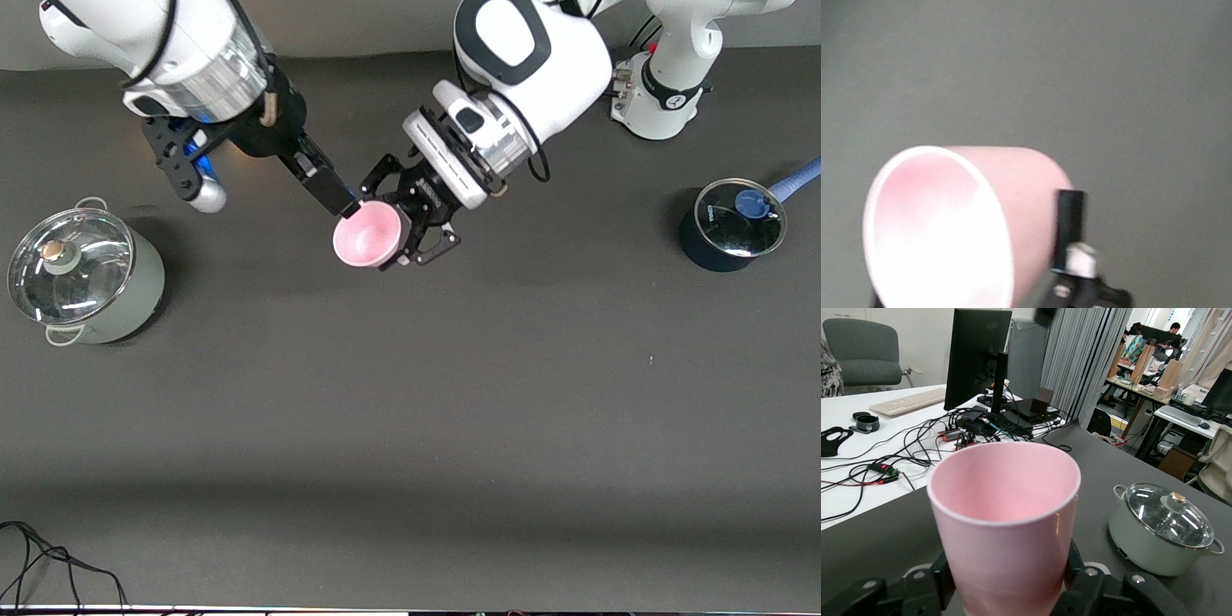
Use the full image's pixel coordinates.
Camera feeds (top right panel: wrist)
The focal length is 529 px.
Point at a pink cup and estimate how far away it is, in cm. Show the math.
Location: (964, 244)
Opposite edges: (864, 216), (1046, 267)
Span in pixels = √((1046 - 864)² + (267 - 216)²) = 189 px
True span ≈ 8.8 cm
Depth = focal length · true span / span in pixels = 529 · 8.8 / 189 = 24.6 cm
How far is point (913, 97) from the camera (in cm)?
67.9
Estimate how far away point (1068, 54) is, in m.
0.63
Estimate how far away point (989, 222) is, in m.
0.26
